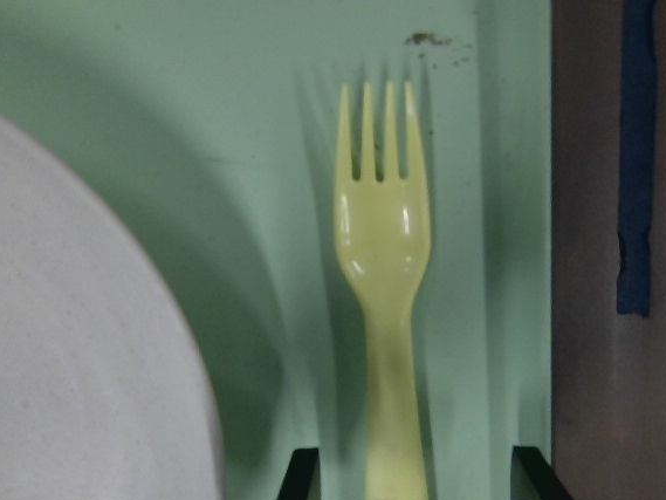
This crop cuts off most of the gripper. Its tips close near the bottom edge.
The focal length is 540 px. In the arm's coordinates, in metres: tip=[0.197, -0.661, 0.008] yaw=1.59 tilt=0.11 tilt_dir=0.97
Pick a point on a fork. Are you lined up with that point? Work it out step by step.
Fork: at (380, 219)
Spot straight below the gripper: (413, 472)
Offset right in the picture ≈ -0.009 m
Offset up in the picture ≈ 0.076 m
Picture right, in the arm's axes = (cos(yaw), sin(yaw)) = (cos(1.59), sin(1.59)) = (-0.019, 1.000)
Picture up, in the arm's axes = (-sin(yaw), cos(yaw)) = (-1.000, -0.019)
Move = offset right * picture right + offset up * picture up = -0.009 * (-0.019, 1.000) + 0.076 * (-1.000, -0.019) = (-0.076, -0.010) m
Target = tip + move = (0.197, -0.661) + (-0.076, -0.010) = (0.121, -0.671) m
Length of the move = sqrt((-0.076)^2 + (-0.010)^2) = 0.077 m
Lined up (within 0.02 m)? 0.077 >= 0.02, so no
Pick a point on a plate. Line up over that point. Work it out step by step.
Plate: at (110, 444)
Spot straight below the gripper: (413, 472)
Offset right in the picture ≈ -0.088 m
Offset up in the picture ≈ 0.014 m
Picture right, in the arm's axes = (cos(yaw), sin(yaw)) = (cos(1.59), sin(1.59)) = (-0.019, 1.000)
Picture up, in the arm's axes = (-sin(yaw), cos(yaw)) = (-1.000, -0.019)
Move = offset right * picture right + offset up * picture up = -0.088 * (-0.019, 1.000) + 0.014 * (-1.000, -0.019) = (-0.012, -0.088) m
Target = tip + move = (0.197, -0.661) + (-0.012, -0.088) = (0.185, -0.749) m
Length of the move = sqrt((-0.012)^2 + (-0.088)^2) = 0.089 m
Already lined up (within 0.02 m)? 0.089 >= 0.02, so no
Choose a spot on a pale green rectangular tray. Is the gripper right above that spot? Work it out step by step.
Pale green rectangular tray: at (191, 110)
Spot straight below the gripper: (413, 472)
Offset right in the picture ≈ -0.057 m
Offset up in the picture ≈ 0.106 m
Picture right, in the arm's axes = (cos(yaw), sin(yaw)) = (cos(1.59), sin(1.59)) = (-0.019, 1.000)
Picture up, in the arm's axes = (-sin(yaw), cos(yaw)) = (-1.000, -0.019)
Move = offset right * picture right + offset up * picture up = -0.057 * (-0.019, 1.000) + 0.106 * (-1.000, -0.019) = (-0.105, -0.059) m
Target = tip + move = (0.197, -0.661) + (-0.105, -0.059) = (0.092, -0.720) m
Length of the move = sqrt((-0.105)^2 + (-0.059)^2) = 0.120 m
Lined up (within 0.02 m)? 0.120 >= 0.02, so no
